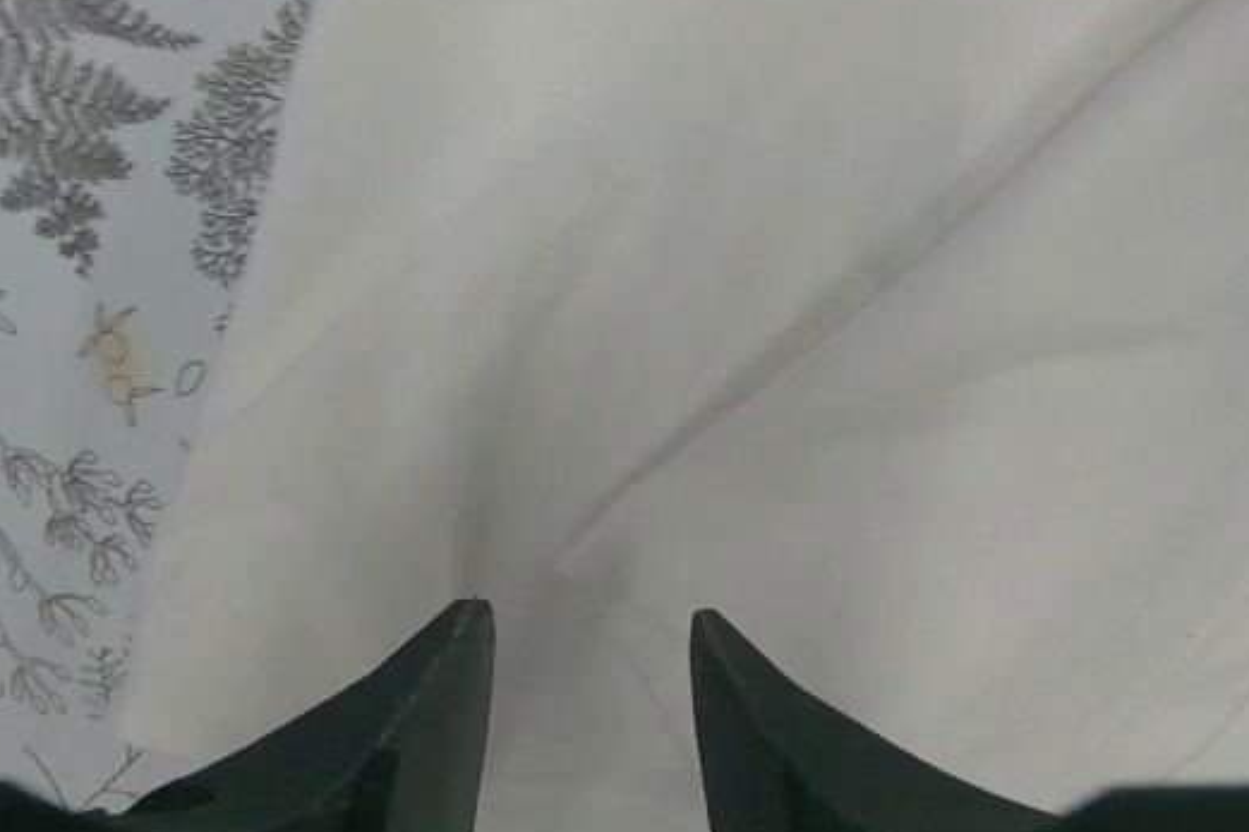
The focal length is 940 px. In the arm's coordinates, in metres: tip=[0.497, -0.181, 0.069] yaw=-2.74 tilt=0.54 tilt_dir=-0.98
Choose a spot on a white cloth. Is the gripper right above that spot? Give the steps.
White cloth: at (885, 298)
Where the gripper would land: (614, 519)
Offset right in the picture ~ 0.049 m
Offset up in the picture ~ 0.047 m
Picture right, in the arm's axes = (cos(yaw), sin(yaw)) = (cos(-2.74), sin(-2.74)) = (-0.920, -0.391)
Picture up, in the arm's axes = (-sin(yaw), cos(yaw)) = (0.391, -0.920)
Move = offset right * picture right + offset up * picture up = 0.049 * (-0.920, -0.391) + 0.047 * (0.391, -0.920) = (-0.027, -0.062) m
Target = tip + move = (0.497, -0.181) + (-0.027, -0.062) = (0.470, -0.243) m
Length of the move = sqrt((-0.027)**2 + (-0.062)**2) = 0.068 m
Lined up (within 0.02 m)? 0.068 >= 0.02, so no
